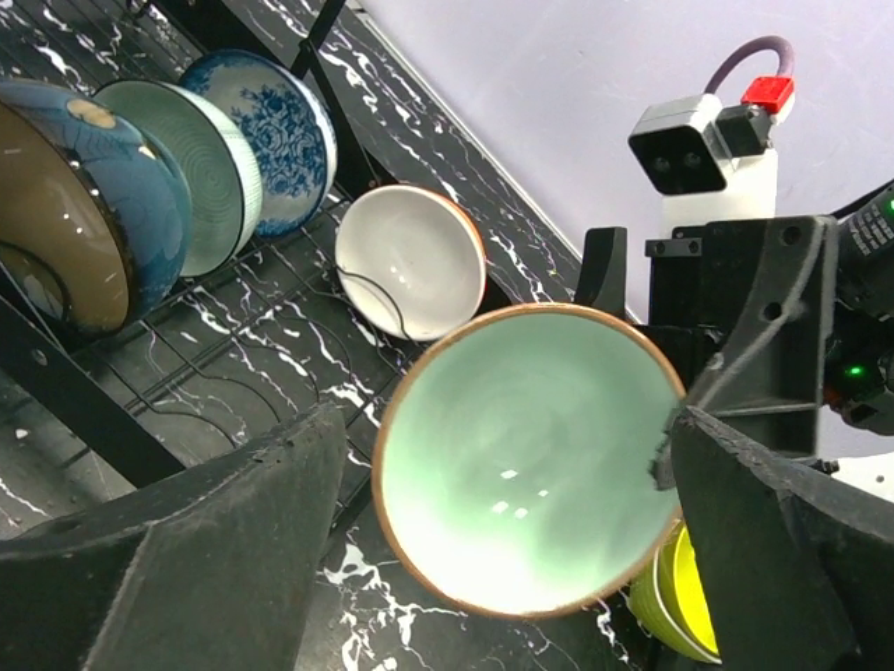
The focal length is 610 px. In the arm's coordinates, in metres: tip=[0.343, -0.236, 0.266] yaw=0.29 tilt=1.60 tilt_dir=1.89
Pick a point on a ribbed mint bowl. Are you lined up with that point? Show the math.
Ribbed mint bowl: pixel (220, 179)
Spot straight below the gripper: (186, 642)
Offset right in the picture ≈ -0.085 m (as if seen from straight overhead; perspective puts the point's pixel right of the landing spot)
Offset up in the picture ≈ 0.200 m
Picture right, in the arm's axes = (cos(yaw), sin(yaw)) = (cos(0.29), sin(0.29)) = (0.958, 0.286)
Picture up, in the arm's axes = (-sin(yaw), cos(yaw)) = (-0.286, 0.958)
Move = offset right × picture right + offset up × picture up = -0.085 × (0.958, 0.286) + 0.200 × (-0.286, 0.958) = (-0.139, 0.167) m
Goal = tip + move = (0.343, -0.236) + (-0.139, 0.167) = (0.204, -0.069) m
Length of the move = √((-0.139)² + 0.167²) = 0.217 m
Lined up (within 0.02 m)? 0.217 ≥ 0.02, so no
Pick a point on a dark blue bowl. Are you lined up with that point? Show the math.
Dark blue bowl: pixel (24, 210)
Spot straight below the gripper: (186, 642)
Offset right in the picture ≈ -0.146 m
Offset up in the picture ≈ 0.134 m
Picture right, in the arm's axes = (cos(yaw), sin(yaw)) = (cos(0.29), sin(0.29)) = (0.958, 0.286)
Picture up, in the arm's axes = (-sin(yaw), cos(yaw)) = (-0.286, 0.958)
Move = offset right × picture right + offset up × picture up = -0.146 × (0.958, 0.286) + 0.134 × (-0.286, 0.958) = (-0.178, 0.087) m
Goal = tip + move = (0.343, -0.236) + (-0.178, 0.087) = (0.165, -0.149) m
Length of the move = √((-0.178)² + 0.087²) = 0.198 m
Lined up (within 0.02 m)? 0.198 ≥ 0.02, so no
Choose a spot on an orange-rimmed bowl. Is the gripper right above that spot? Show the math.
Orange-rimmed bowl: pixel (411, 260)
Spot straight below the gripper: (186, 642)
Offset right in the picture ≈ 0.054 m
Offset up in the picture ≈ 0.273 m
Picture right, in the arm's axes = (cos(yaw), sin(yaw)) = (cos(0.29), sin(0.29)) = (0.958, 0.286)
Picture up, in the arm's axes = (-sin(yaw), cos(yaw)) = (-0.286, 0.958)
Move = offset right × picture right + offset up × picture up = 0.054 × (0.958, 0.286) + 0.273 × (-0.286, 0.958) = (-0.026, 0.277) m
Goal = tip + move = (0.343, -0.236) + (-0.026, 0.277) = (0.317, 0.041) m
Length of the move = √((-0.026)² + 0.277²) = 0.278 m
Lined up (within 0.02 m)? 0.278 ≥ 0.02, so no
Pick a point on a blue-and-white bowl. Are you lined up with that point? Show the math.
Blue-and-white bowl: pixel (270, 140)
Spot straight below the gripper: (186, 642)
Offset right in the picture ≈ -0.072 m (as if seen from straight overhead; perspective puts the point's pixel right of the landing spot)
Offset up in the picture ≈ 0.303 m
Picture right, in the arm's axes = (cos(yaw), sin(yaw)) = (cos(0.29), sin(0.29)) = (0.958, 0.286)
Picture up, in the arm's axes = (-sin(yaw), cos(yaw)) = (-0.286, 0.958)
Move = offset right × picture right + offset up × picture up = -0.072 × (0.958, 0.286) + 0.303 × (-0.286, 0.958) = (-0.156, 0.270) m
Goal = tip + move = (0.343, -0.236) + (-0.156, 0.270) = (0.187, 0.034) m
Length of the move = √((-0.156)² + 0.270²) = 0.312 m
Lined up (within 0.02 m)? 0.312 ≥ 0.02, so no
